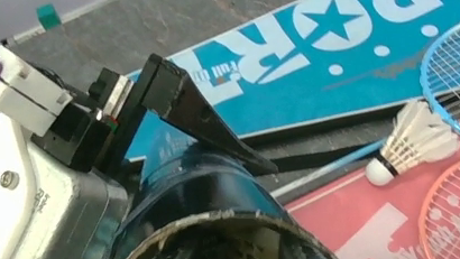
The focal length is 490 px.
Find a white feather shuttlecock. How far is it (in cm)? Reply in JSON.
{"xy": [421, 142], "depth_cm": 45.1}
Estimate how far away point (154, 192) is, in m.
0.154
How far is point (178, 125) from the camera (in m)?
0.213
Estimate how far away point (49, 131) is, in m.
0.141
